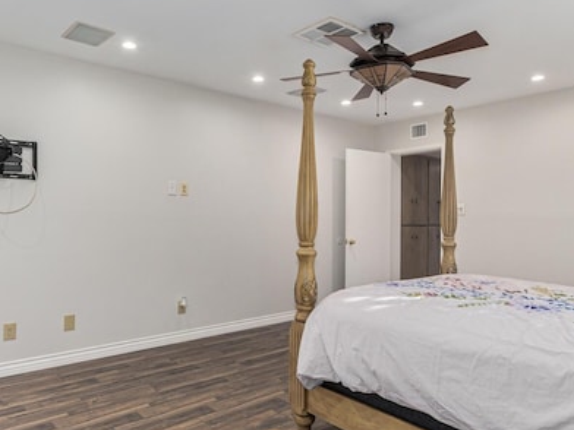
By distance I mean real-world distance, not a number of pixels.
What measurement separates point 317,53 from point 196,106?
143 centimetres

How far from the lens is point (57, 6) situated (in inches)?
109

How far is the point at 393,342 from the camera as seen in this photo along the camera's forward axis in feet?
6.87

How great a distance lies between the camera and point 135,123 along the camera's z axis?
403 cm

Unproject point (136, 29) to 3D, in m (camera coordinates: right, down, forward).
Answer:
(-1.00, -1.23, 3.10)

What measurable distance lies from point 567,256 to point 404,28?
9.07 feet

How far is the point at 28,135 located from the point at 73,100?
0.45 m

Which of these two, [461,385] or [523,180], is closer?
[461,385]

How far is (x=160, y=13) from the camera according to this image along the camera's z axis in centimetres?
286

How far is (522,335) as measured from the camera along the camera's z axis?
1.81 meters

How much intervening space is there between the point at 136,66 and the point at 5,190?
4.60 ft

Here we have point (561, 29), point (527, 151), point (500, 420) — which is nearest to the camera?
point (500, 420)

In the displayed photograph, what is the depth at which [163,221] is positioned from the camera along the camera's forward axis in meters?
4.22

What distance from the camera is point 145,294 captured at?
4.11 meters

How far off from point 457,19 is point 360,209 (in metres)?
2.95

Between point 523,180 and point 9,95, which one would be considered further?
point 523,180

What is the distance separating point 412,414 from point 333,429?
0.72m

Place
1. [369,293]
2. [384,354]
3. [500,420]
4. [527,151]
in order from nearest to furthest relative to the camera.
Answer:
[500,420], [384,354], [369,293], [527,151]

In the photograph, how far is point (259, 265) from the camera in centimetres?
498

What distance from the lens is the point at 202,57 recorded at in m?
3.64

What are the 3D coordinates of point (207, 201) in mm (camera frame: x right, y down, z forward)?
(-771, -135, 4530)

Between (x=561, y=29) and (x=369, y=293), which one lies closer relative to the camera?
(x=369, y=293)

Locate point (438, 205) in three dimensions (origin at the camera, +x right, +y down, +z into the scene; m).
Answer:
(2.21, -0.14, 6.93)
